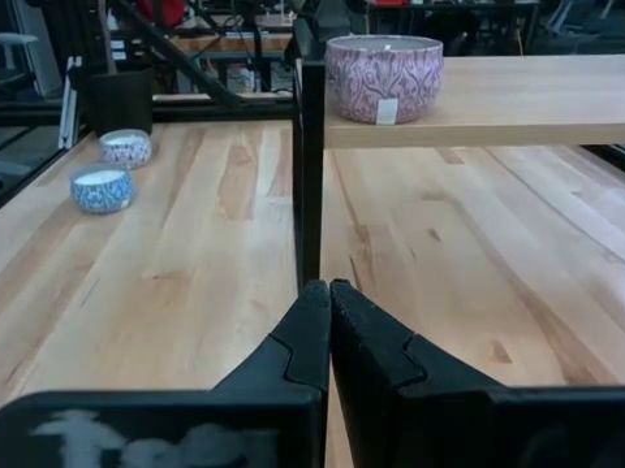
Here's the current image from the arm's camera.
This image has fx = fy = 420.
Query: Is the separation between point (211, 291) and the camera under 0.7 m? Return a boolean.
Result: True
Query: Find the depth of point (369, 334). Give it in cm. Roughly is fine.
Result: 8 cm
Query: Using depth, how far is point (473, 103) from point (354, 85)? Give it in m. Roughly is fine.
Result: 0.09 m
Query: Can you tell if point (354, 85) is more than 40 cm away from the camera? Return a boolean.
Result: False
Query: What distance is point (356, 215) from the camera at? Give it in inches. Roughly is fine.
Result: 17 in
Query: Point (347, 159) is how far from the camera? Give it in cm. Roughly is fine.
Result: 56 cm
